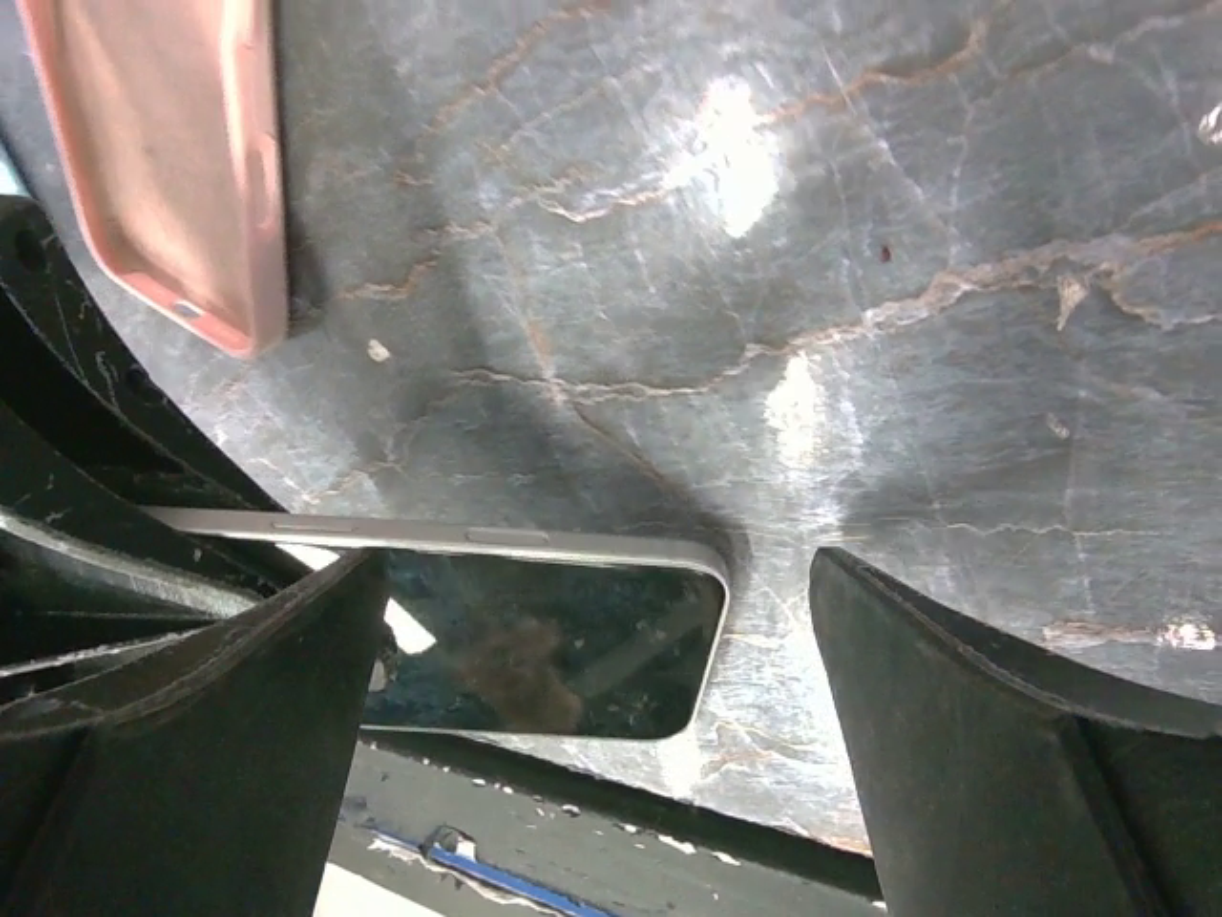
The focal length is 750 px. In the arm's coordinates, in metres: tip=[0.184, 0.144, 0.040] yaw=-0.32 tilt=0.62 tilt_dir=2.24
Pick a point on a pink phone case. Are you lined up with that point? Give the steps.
Pink phone case: at (161, 153)
Where the gripper would land, going straight down: (625, 535)
Offset right in the image ≈ -0.150 m
Offset up in the image ≈ 0.063 m
Image right, in the arm's axes = (cos(yaw), sin(yaw)) = (cos(-0.32), sin(-0.32)) = (0.949, -0.315)
Image up, in the arm's axes = (-sin(yaw), cos(yaw)) = (0.315, 0.949)
Move = offset right × image right + offset up × image up = -0.150 × (0.949, -0.315) + 0.063 × (0.315, 0.949) = (-0.123, 0.107) m
Goal = tip + move = (0.184, 0.144) + (-0.123, 0.107) = (0.061, 0.251) m
Distance to move = √((-0.123)² + 0.107²) = 0.163 m
Lined up (within 0.02 m)? 0.163 ≥ 0.02, so no
